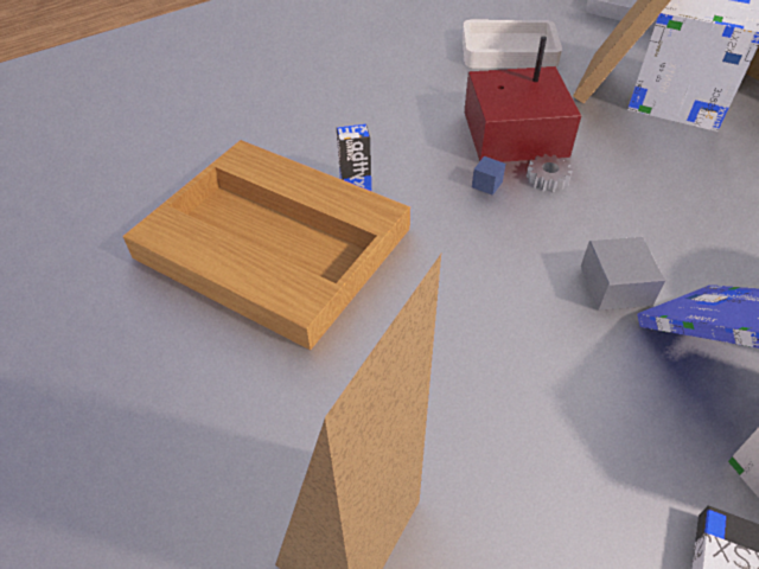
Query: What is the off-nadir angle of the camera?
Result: 41°
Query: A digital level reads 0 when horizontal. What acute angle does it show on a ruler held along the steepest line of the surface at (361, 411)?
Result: 90°
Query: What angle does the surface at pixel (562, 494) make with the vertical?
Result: 90°
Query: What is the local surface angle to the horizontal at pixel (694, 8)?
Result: 0°
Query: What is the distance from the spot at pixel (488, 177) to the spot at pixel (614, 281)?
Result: 0.14 meters
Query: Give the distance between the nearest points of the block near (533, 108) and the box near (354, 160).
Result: 0.09 meters
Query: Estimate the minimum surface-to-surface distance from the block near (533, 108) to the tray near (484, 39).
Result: 0.07 meters
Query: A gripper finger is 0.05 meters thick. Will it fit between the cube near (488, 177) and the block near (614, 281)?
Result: yes
